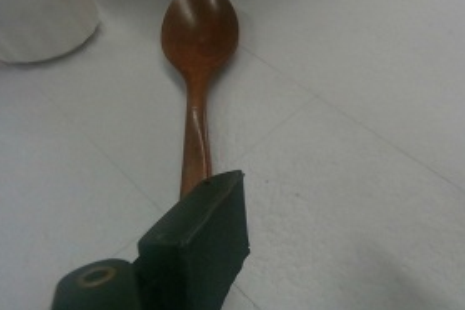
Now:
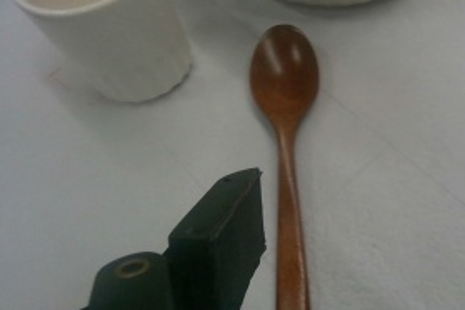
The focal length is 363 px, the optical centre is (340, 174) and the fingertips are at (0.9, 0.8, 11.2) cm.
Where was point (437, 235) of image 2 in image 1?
[370, 181]
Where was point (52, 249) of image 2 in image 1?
out of view
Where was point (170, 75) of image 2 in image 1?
[71, 35]
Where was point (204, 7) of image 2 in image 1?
out of view
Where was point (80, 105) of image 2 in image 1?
out of view
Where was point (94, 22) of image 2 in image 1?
out of view
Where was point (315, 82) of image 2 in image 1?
[235, 39]
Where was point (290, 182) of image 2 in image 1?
[200, 133]
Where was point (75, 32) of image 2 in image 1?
out of view
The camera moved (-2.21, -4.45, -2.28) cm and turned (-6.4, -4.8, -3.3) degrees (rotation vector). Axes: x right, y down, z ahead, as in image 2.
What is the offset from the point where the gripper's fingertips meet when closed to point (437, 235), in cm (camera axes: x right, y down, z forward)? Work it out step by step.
In image 1: (370, 181)
Lens distortion: small
Without the rotation = (370, 181) rotated by (6.4, 4.8, 3.3) degrees = (402, 143)
Disparity in y = 143 - 235 = -92 px
Pixels from centre = 143 - 174 = -31 px
Depth = (focal length * move down - pixels from centre * move ahead) / disparity = (363 * (-4.45) - (-31) * (-2.28)) / (-92) = (-1615.35 - 70.68) / (-92) = -1686.03 / (-92) = 18.3 cm
Right of the camera = (x - centre x) * depth / focal length = (437 - 340) * 18.3 / 363 = 4.9 cm
Down from the camera = (y - centre y) * depth / focal length = (235 - 174) * 18.3 / 363 = 3.1 cm
From the fingertips = (right, down, depth) - fingertips = (4.9, 3.1, 18.3) - (0.9, 0.8, 11.2) = (4.0, 2.3, 7.1) cm
Would the fingertips close on that exact spot? no
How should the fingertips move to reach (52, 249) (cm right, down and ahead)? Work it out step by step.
In image 1: out of view, so can't triangulate
Depth by eye ≈ 18.0 cm
Right of the camera = (x - centre x) * depth / focal length = (52 - 340) * 18.0 / 363 = -14.3 cm
Down from the camera = (y - centre y) * depth / focal length = (249 - 174) * 18.0 / 363 = 3.7 cm
From the fingertips = (right, down, depth) - fingertips = (-14.3, 3.7, 18.0) - (0.9, 0.8, 11.2) = (-15.2, 2.9, 6.8) cm
Would the fingertips close on that exact spot? no
